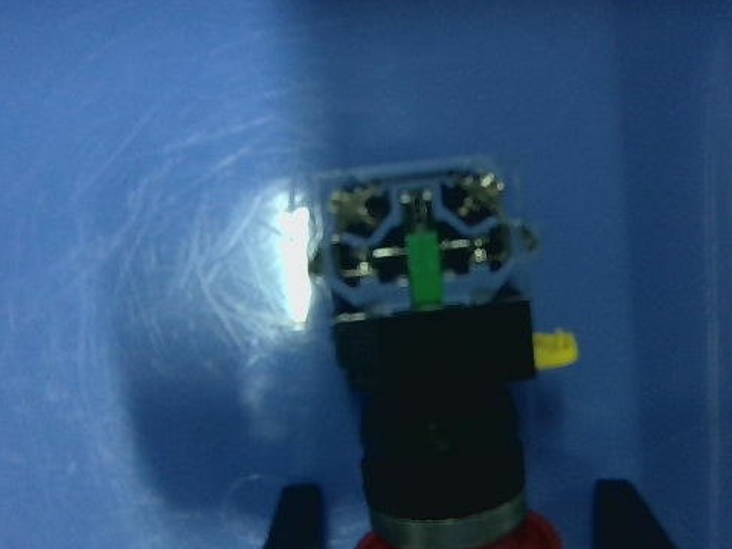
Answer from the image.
what depth is the spot at pixel <134, 322> at
The estimated depth of the spot at pixel <134, 322> from the camera is 14.3 centimeters.
I want the depth gap: how far behind the spot at pixel <464, 231> is the spot at pixel <610, 516>?
The offset in depth of the spot at pixel <610, 516> relative to the spot at pixel <464, 231> is 2.7 centimeters.
What's the depth of the spot at pixel <19, 208> in this frame?
The z-distance from the camera to the spot at pixel <19, 208> is 13.9 centimeters.
